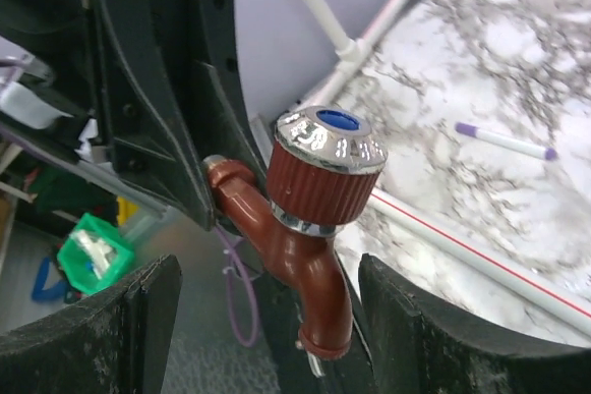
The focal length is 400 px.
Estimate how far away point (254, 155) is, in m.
0.20
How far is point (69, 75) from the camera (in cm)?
27.8
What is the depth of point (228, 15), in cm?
20.8
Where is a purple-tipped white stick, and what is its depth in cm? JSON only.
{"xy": [521, 147], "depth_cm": 45.2}
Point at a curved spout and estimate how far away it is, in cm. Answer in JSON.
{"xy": [302, 260], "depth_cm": 14.2}
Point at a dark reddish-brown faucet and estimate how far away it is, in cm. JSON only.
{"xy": [327, 162], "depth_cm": 11.5}
